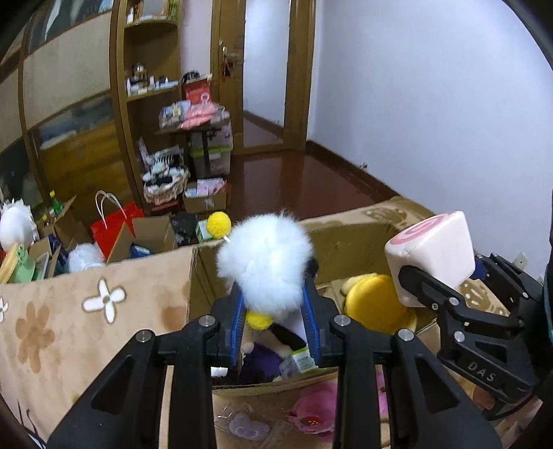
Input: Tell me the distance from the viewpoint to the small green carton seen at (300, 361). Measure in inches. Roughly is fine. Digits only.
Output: 6
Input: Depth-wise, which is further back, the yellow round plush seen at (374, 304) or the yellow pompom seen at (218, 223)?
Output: yellow round plush
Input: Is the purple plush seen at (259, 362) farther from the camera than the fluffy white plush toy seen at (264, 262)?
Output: yes
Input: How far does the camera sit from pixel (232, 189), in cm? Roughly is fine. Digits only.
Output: 141
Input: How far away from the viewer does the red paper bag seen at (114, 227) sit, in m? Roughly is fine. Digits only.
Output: 0.62
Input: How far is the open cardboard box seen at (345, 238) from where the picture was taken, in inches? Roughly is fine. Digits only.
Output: 10
